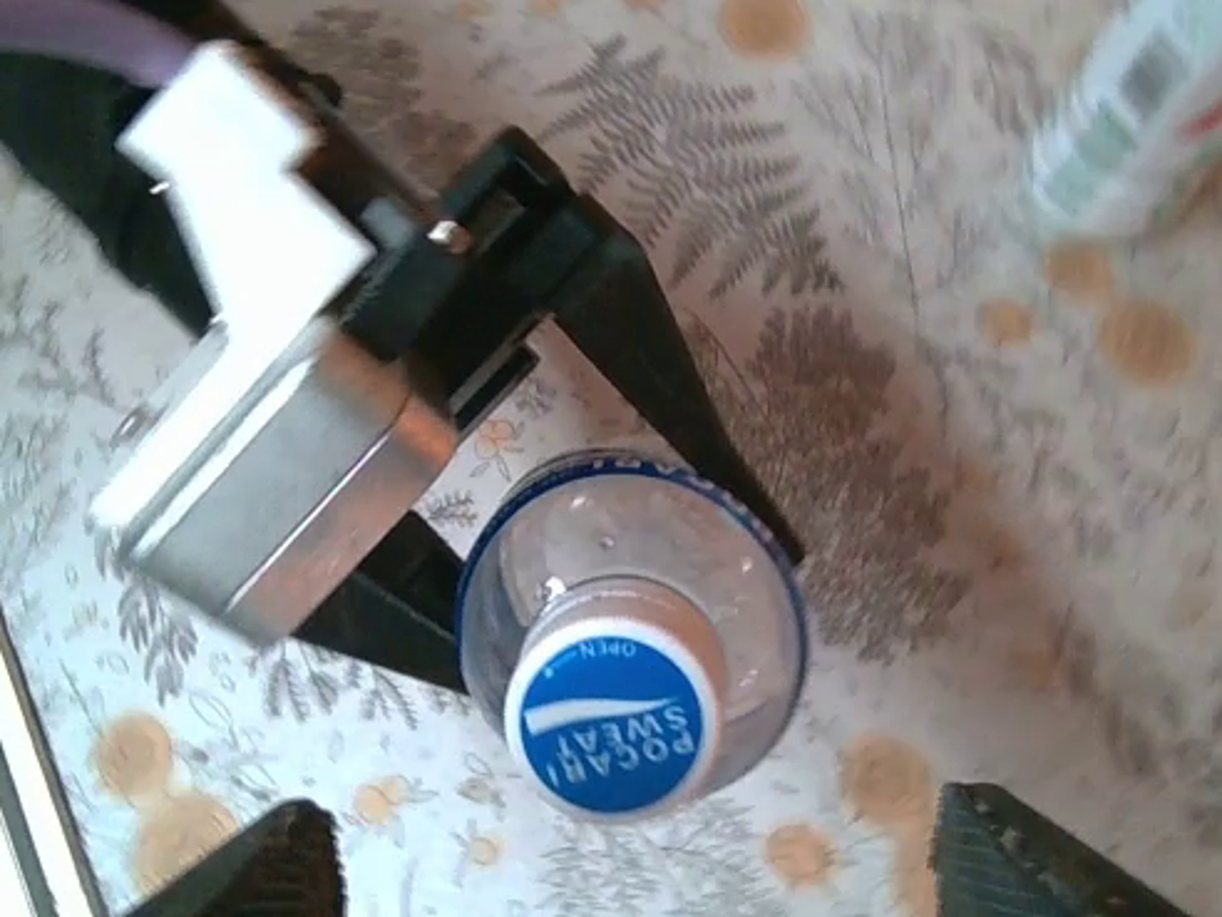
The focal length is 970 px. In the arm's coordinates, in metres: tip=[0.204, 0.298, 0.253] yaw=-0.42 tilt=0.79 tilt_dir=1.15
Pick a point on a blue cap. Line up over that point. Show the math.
Blue cap: at (612, 719)
Going straight down, the gripper lands at: (640, 840)
Offset right in the image: about -0.003 m
Offset up in the image: about 0.015 m
Image right, in the arm's axes = (cos(yaw), sin(yaw)) = (cos(-0.42), sin(-0.42)) = (0.913, -0.408)
Image up, in the arm's axes = (-sin(yaw), cos(yaw)) = (0.408, 0.913)
Move = offset right * image right + offset up * image up = -0.003 * (0.913, -0.408) + 0.015 * (0.408, 0.913) = (0.003, 0.015) m
Target = tip + move = (0.204, 0.298) + (0.003, 0.015) = (0.207, 0.313) m
Distance to move = sqrt(0.003^2 + 0.015^2) = 0.015 m
Lined up before the move (within 0.02 m)? 0.015 < 0.02, so yes
